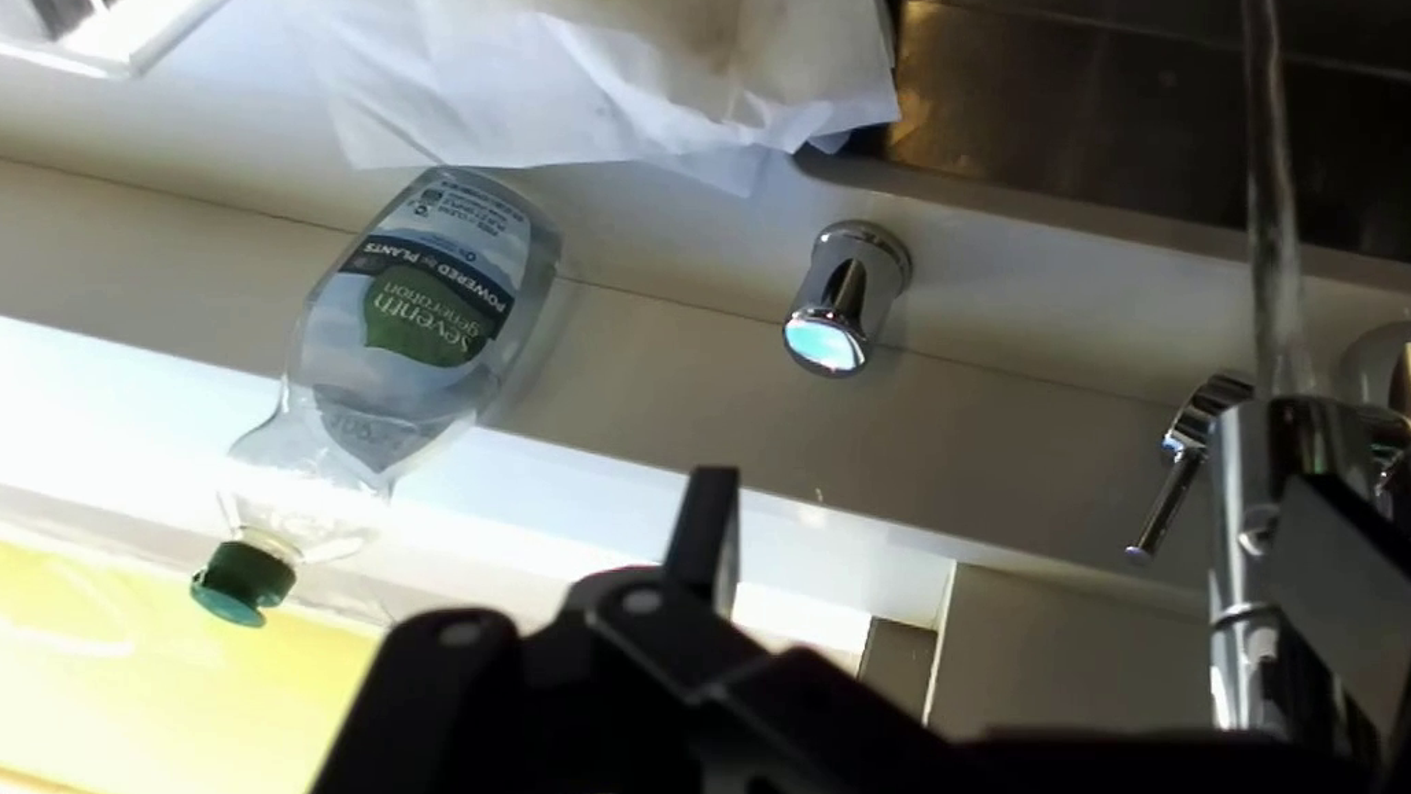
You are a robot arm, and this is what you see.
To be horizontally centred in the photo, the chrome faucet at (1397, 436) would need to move left.
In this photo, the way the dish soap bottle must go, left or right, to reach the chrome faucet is right.
